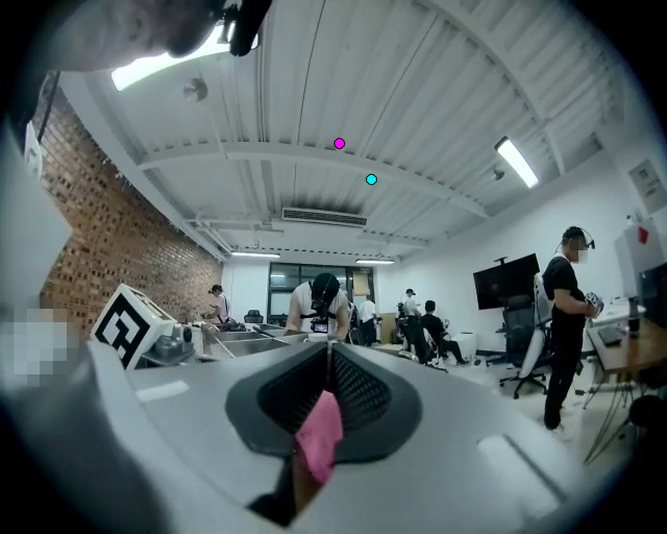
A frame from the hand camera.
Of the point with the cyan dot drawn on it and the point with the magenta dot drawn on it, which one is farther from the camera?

the point with the cyan dot drawn on it

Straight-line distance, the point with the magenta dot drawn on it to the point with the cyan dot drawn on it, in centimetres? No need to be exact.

72 cm

